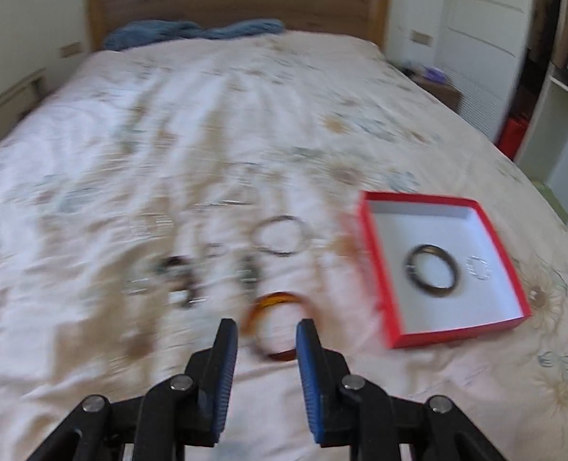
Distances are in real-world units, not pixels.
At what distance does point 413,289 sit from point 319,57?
1.18 metres

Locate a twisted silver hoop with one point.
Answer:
(480, 269)

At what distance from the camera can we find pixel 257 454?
0.609 ft

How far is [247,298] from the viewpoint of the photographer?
1.015 ft

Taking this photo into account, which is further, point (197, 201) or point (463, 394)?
point (197, 201)

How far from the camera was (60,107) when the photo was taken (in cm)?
77.4

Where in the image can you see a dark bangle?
(433,291)

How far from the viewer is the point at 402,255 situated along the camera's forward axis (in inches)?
14.09

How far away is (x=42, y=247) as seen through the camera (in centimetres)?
30.3

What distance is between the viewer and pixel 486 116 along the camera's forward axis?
54.10 inches

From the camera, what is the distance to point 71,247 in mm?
319

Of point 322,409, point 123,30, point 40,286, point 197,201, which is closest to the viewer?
point 322,409

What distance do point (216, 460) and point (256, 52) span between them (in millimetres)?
1294

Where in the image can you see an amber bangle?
(271, 298)

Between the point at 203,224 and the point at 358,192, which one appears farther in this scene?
the point at 358,192

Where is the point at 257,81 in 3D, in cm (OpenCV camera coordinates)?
(-7.6, -45.8, 81.3)

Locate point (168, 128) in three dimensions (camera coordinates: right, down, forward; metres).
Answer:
(-0.245, -0.225, 0.573)

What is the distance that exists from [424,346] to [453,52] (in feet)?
6.95

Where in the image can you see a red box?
(457,333)

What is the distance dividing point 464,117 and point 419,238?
5.784 feet

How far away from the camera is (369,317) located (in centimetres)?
29.8
